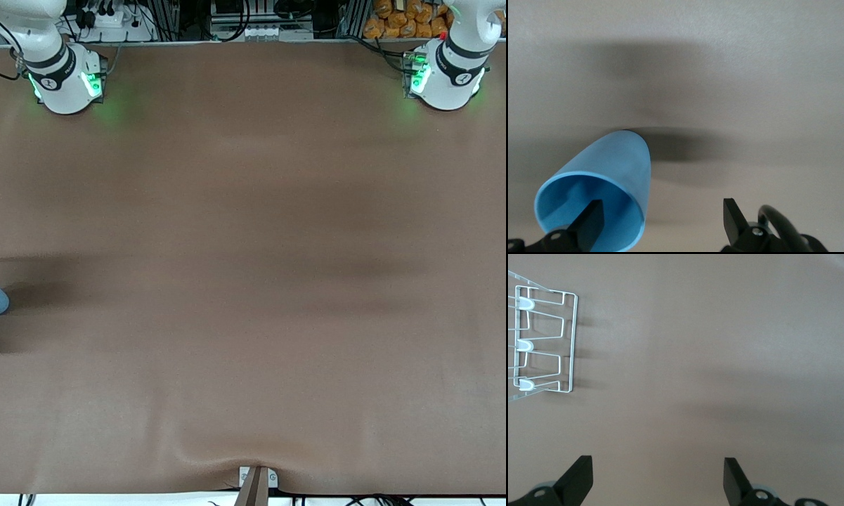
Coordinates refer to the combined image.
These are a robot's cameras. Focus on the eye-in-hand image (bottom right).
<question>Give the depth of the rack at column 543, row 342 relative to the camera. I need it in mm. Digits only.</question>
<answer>510</answer>
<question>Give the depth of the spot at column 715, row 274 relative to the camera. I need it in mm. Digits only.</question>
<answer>507</answer>
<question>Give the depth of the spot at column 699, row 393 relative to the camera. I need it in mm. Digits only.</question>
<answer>542</answer>
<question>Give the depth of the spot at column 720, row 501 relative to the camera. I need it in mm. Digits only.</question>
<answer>583</answer>
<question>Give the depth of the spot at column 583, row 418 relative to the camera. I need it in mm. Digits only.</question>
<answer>538</answer>
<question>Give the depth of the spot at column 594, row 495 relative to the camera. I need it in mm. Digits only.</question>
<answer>566</answer>
